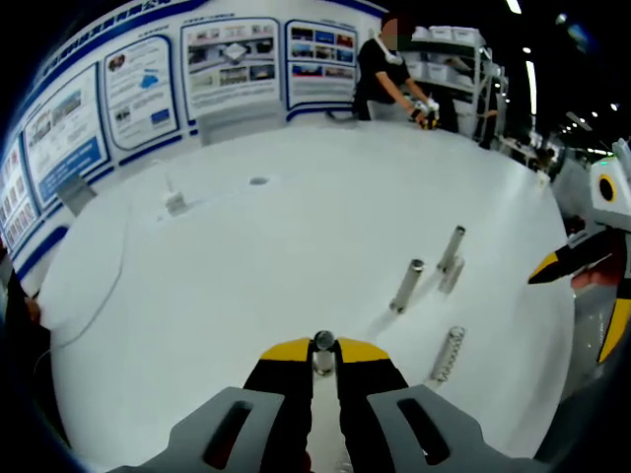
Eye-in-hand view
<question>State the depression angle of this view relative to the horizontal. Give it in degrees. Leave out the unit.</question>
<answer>39</answer>
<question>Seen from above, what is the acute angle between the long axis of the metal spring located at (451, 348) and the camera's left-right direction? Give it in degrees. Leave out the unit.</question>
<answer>50</answer>
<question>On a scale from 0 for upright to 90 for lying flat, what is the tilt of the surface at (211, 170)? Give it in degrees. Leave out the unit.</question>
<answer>90</answer>
